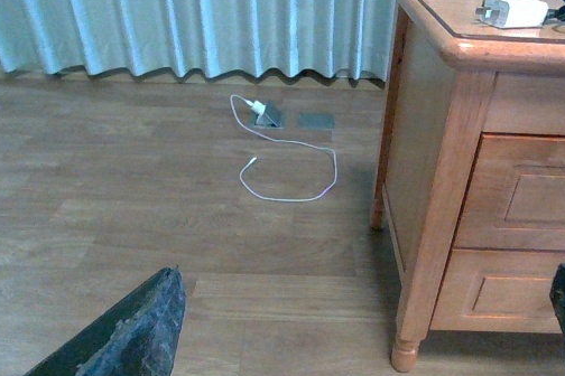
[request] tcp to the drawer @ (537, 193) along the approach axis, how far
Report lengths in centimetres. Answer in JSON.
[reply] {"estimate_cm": 34.2}
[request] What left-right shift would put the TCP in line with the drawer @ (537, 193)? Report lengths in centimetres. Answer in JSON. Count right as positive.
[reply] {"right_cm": 23.1}
